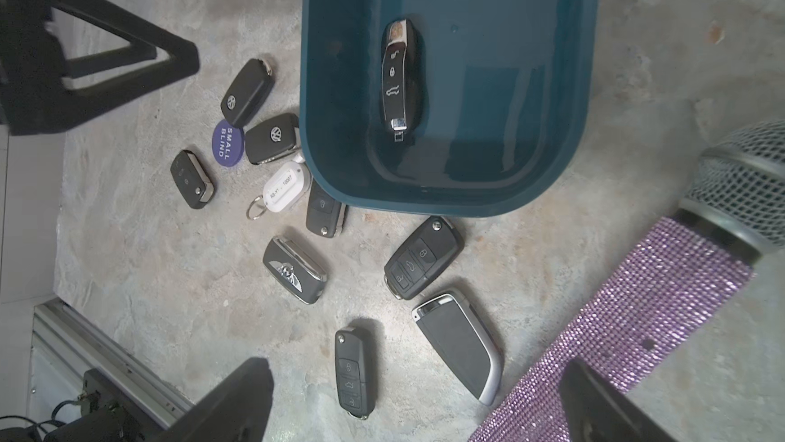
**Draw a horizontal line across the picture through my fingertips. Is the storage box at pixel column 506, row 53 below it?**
no

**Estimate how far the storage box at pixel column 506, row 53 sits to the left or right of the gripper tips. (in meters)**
0.063 meters right

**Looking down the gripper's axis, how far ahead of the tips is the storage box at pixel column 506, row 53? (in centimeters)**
16.8 centimeters

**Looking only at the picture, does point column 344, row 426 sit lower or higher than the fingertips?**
lower

